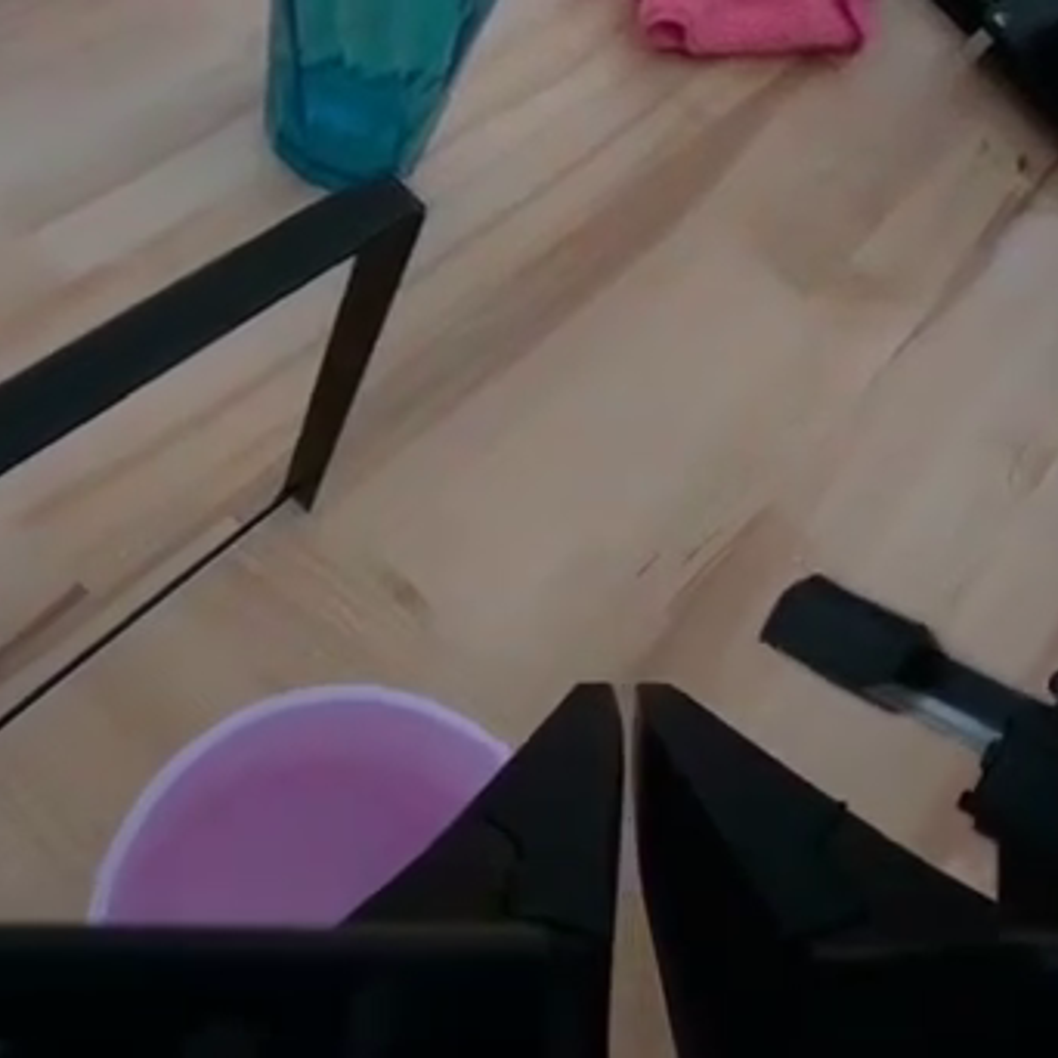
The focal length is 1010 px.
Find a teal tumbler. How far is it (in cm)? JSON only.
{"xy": [366, 57], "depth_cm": 33.5}
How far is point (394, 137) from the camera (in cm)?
37.0
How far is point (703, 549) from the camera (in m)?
0.39
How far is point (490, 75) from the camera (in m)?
0.45
